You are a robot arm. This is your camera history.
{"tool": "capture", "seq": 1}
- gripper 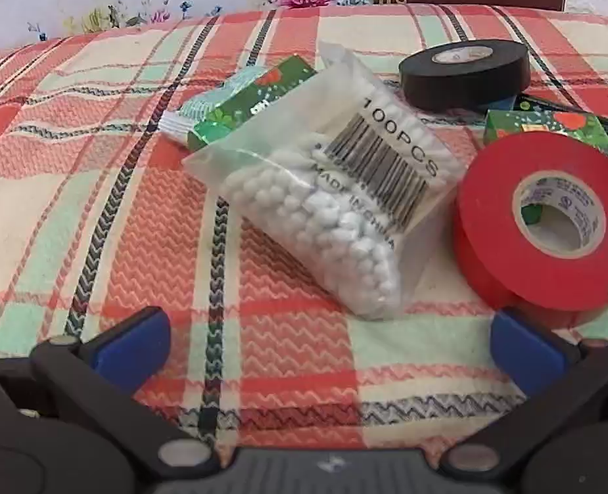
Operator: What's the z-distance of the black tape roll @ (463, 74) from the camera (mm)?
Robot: 225 mm
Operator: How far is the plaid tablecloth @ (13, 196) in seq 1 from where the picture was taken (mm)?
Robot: 207 mm
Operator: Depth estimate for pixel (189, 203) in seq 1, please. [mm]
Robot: 197 mm
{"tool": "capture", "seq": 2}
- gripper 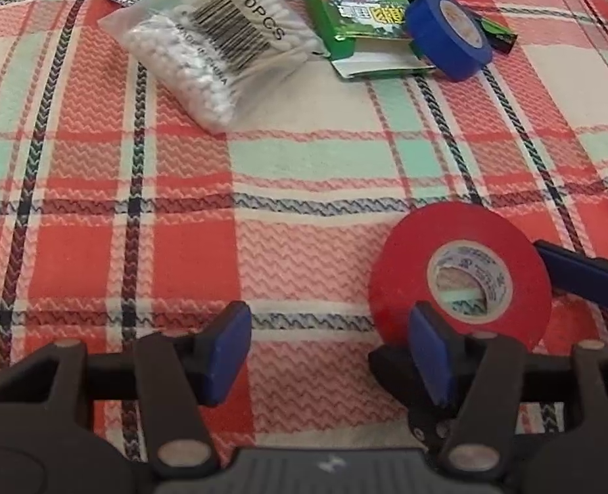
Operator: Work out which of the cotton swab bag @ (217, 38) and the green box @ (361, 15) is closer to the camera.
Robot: the cotton swab bag
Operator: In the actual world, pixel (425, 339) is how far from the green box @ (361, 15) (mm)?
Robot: 200 mm
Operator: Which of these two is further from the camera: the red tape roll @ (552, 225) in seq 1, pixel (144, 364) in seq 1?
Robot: the red tape roll @ (552, 225) in seq 1
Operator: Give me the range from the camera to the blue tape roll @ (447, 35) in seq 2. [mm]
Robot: 233 mm
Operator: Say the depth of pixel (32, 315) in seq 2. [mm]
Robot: 162 mm
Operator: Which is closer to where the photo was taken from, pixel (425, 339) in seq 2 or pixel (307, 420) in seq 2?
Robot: pixel (425, 339) in seq 2
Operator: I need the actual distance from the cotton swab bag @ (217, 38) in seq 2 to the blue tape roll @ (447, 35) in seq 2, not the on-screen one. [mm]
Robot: 121 mm
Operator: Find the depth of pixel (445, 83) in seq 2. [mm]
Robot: 259 mm
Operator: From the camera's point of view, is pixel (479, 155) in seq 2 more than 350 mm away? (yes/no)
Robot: no
